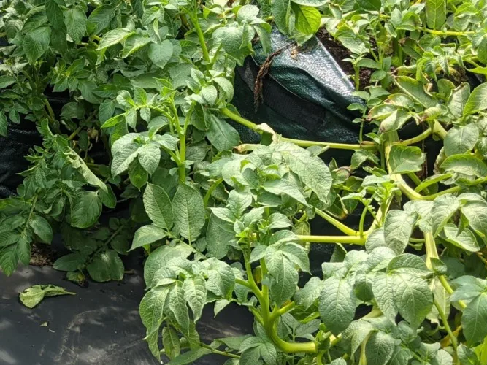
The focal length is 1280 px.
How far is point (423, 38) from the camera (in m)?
1.850
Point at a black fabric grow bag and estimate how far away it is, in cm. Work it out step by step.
Pixel: (298, 93)
Edges: (241, 66), (358, 124)
Apparent size = √((358 − 241)² + (124 − 66)²) = 131 px
Actual size ≈ 20.4 cm
Depth = focal length × actual size / apparent size = 1280 × 20.4 / 131 = 199.3 cm
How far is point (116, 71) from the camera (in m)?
1.929
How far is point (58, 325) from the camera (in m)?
1.940
